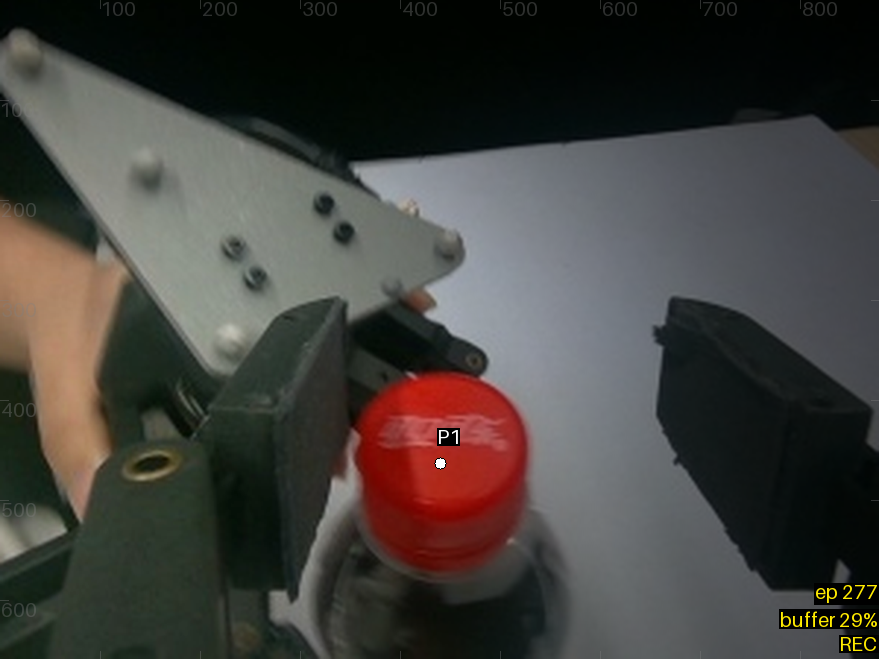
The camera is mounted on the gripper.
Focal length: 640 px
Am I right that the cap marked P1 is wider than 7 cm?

nope

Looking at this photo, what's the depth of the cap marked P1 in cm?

It's 11.7 cm away.

